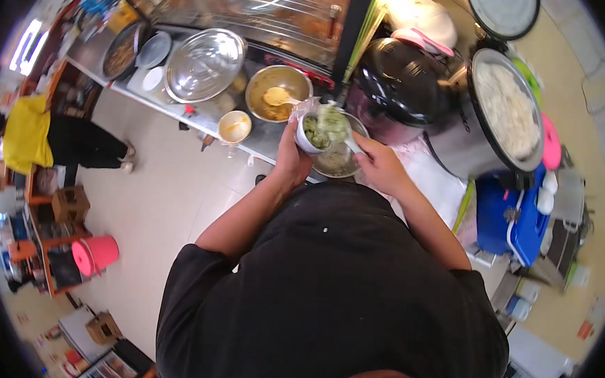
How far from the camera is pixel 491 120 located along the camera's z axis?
1.304 feet

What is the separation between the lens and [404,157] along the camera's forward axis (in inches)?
24.87

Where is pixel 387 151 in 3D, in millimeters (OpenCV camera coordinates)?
(162, -71, 385)

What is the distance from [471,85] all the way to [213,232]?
26.19 inches

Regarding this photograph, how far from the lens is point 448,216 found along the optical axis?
2.039ft

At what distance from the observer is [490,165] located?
55.2 centimetres

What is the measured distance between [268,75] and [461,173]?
0.741 meters

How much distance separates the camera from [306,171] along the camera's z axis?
0.446 meters

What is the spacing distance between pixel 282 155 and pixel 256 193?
90 mm

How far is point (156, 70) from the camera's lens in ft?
1.646

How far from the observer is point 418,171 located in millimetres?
617

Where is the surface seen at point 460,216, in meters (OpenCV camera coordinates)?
(0.586, 0.106, 0.635)

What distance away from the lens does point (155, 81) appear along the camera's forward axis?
0.506m

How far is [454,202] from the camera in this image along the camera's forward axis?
24.44 inches

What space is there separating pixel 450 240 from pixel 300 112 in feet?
1.317

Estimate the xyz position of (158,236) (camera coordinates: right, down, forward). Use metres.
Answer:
(-1.324, 0.439, 1.614)

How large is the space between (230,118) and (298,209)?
403 mm
